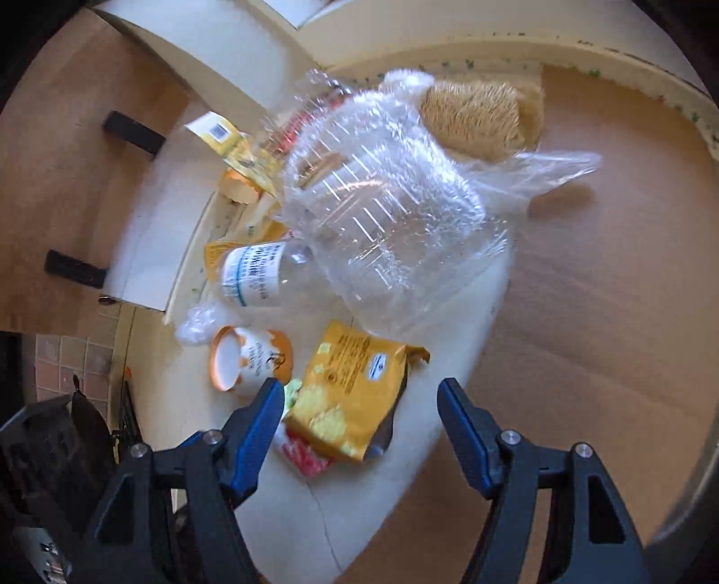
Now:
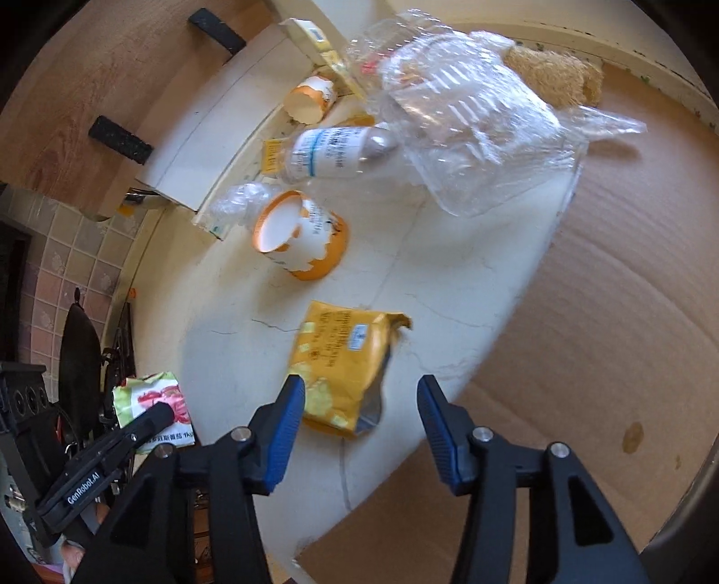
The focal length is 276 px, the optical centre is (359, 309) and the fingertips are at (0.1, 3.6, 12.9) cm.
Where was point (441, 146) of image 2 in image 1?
[350, 270]
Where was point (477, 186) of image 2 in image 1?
[393, 311]
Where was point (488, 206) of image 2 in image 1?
[409, 325]
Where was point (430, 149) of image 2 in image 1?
[343, 270]
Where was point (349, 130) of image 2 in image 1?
[266, 251]
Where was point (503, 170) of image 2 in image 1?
[419, 289]
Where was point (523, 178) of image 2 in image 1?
[447, 285]
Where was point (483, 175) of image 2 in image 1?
[397, 301]
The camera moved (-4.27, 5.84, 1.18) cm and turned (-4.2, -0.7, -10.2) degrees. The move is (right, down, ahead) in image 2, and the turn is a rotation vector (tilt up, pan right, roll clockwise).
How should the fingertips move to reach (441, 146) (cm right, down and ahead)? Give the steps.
Match in image 1: (350, 270)
Lens distortion: too large to triangulate
Depth ≈ 13.4 cm
Right of the camera ≈ 4.7 cm
Down from the camera ≈ -9.4 cm
Offset = (right, down, depth) − fingertips = (4.7, -9.4, 13.4) − (0.1, 3.6, 12.9) = (4.6, -13.0, 0.5) cm
If I closed now, would that point be between the fingertips? no
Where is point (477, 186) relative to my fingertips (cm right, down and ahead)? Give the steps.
Match in image 1: (393, 311)
Lens distortion: too large to triangulate
Depth ≈ 12.9 cm
Right of the camera ≈ 6.4 cm
Down from the camera ≈ -6.7 cm
Offset = (right, down, depth) − fingertips = (6.4, -6.7, 12.9) − (0.1, 3.6, 12.9) = (6.3, -10.3, 0.0) cm
If I closed now, would that point be between the fingertips? no
